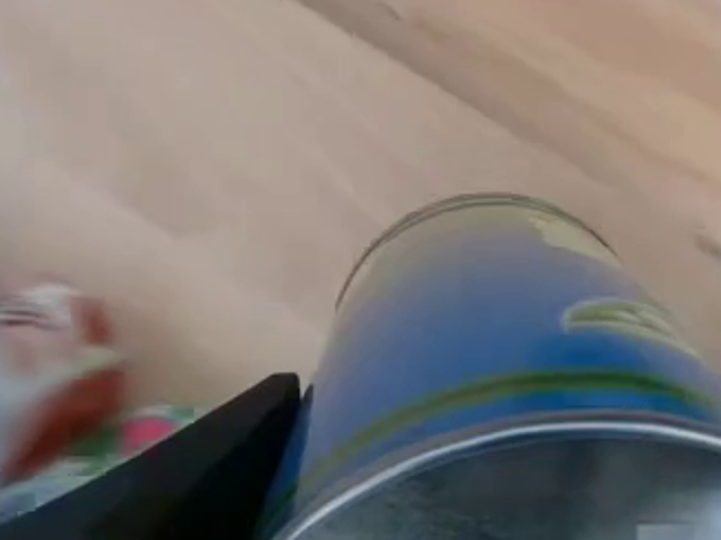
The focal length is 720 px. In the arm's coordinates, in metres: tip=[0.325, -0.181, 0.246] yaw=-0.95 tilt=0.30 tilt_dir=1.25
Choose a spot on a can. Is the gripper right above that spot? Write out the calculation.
Can: pixel (525, 426)
Spot straight below the gripper: (523, 400)
Error right in the picture ≈ 0.004 m
Error up in the picture ≈ 0.013 m, after correcting for the viewing angle (in raw pixels, the point is below the landing spot)
Picture right, in the arm's axes = (cos(yaw), sin(yaw)) = (cos(-0.95), sin(-0.95)) = (0.582, -0.813)
Picture up, in the arm's axes = (-sin(yaw), cos(yaw)) = (0.813, 0.582)
Move = error right · picture right + error up · picture up = 0.004 · (0.582, -0.813) + 0.013 · (0.813, 0.582) = (0.013, 0.004) m
New position = tip + move = (0.325, -0.181) + (0.013, 0.004) = (0.338, -0.177) m
Distance to move = √(0.013² + 0.004²) = 0.014 m
Lined up (within 0.02 m)? 0.014 < 0.02, so yes
